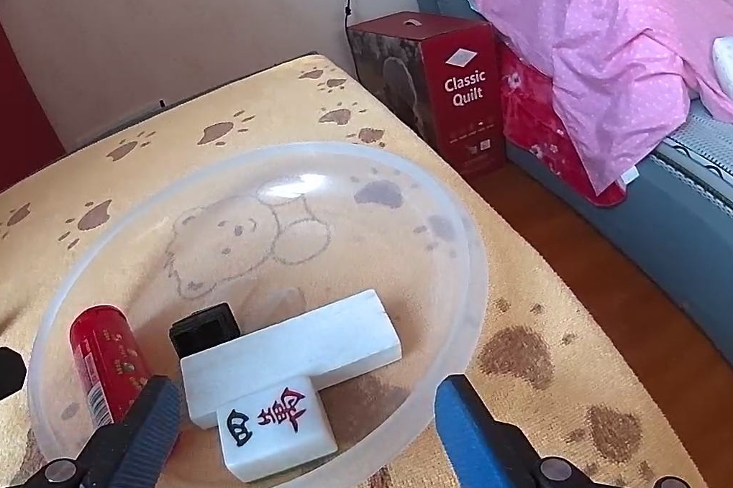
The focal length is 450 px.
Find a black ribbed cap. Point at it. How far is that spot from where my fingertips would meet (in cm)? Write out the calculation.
Where the fingertips would meet: pixel (314, 387), depth ~ 12.9 cm
Black ribbed cap: pixel (203, 325), depth ~ 18.8 cm
Forward = object depth - fingertip depth = 18.8 - 12.9 = 5.9 cm
Right of the fingertips ~ -4.8 cm
Down from the fingertips ~ -1.0 cm
Straight-line distance = sqrt(forward**2 + right**2 + down**2) = sqrt(5.9**2 + (-4.8)**2 + (-1.0)**2) = 7.7 cm
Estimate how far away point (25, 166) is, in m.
1.191
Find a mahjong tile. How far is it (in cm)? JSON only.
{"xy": [275, 429], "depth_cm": 14.8}
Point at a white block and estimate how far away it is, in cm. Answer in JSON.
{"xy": [308, 346], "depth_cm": 17.6}
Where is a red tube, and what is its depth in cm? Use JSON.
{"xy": [103, 358], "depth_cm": 18.4}
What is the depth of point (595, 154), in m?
0.925
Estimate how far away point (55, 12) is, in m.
1.254
